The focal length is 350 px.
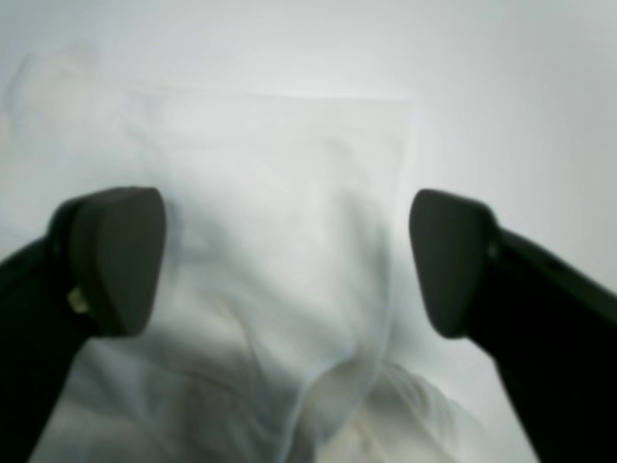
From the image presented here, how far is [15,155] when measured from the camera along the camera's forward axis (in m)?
0.153

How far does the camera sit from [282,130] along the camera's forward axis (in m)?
0.165

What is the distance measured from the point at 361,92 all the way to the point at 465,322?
0.125 meters

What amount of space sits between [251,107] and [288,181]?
0.038m

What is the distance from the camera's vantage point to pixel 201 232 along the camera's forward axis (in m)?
0.167

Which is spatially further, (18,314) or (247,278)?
(247,278)

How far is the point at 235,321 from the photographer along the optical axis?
164mm

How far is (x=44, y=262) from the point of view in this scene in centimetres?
6.2

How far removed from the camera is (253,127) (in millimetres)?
164

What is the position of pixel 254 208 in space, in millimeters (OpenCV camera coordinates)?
(-26, -11, 169)

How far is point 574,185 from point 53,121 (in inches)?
9.97

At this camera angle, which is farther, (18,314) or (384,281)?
(384,281)

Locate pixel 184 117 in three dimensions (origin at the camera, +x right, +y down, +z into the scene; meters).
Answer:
(-0.058, -0.053, 0.159)

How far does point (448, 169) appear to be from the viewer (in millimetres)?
177

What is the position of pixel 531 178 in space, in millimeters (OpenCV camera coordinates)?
(111, -26, 182)

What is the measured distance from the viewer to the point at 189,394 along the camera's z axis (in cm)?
15.6

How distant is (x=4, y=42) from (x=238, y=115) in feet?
0.353

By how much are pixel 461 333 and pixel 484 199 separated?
0.405ft

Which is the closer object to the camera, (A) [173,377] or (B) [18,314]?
(B) [18,314]

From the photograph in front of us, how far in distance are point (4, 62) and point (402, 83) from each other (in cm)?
18.0

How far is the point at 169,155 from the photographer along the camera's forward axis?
6.34 inches
